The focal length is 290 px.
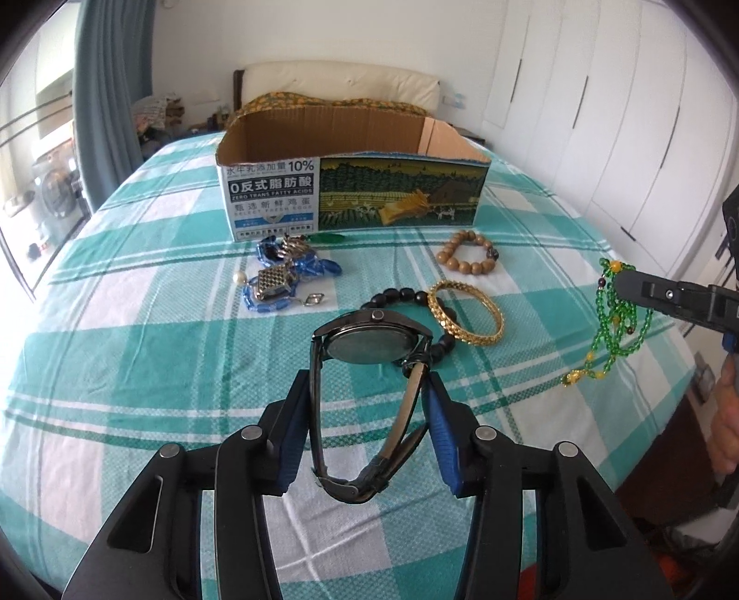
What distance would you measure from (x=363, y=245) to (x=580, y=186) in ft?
7.12

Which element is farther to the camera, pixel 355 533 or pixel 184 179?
pixel 184 179

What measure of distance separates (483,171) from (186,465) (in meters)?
0.33

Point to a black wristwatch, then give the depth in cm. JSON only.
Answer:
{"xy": [370, 346], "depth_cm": 11.3}

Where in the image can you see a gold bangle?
(467,314)

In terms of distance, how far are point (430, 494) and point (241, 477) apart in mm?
112

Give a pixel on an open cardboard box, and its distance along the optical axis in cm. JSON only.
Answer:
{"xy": [356, 198], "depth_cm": 26.1}

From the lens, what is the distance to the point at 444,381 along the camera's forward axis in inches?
7.00

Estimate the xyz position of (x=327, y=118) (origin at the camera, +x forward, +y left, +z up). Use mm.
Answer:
(357, 61, 267)

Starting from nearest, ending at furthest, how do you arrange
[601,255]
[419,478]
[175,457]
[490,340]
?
[175,457] → [419,478] → [490,340] → [601,255]

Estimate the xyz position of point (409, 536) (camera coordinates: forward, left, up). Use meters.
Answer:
(0.108, -0.021, -0.120)

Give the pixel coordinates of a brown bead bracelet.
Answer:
(467, 253)

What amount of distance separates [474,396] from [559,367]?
0.293ft

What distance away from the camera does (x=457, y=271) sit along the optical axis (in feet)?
0.86

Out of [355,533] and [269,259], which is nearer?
[355,533]

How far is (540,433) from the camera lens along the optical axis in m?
0.15

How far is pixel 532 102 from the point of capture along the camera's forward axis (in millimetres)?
1737

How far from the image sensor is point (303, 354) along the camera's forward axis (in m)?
0.18

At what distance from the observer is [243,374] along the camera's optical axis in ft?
0.54

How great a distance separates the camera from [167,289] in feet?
0.67

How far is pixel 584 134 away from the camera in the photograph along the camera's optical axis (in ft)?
4.50
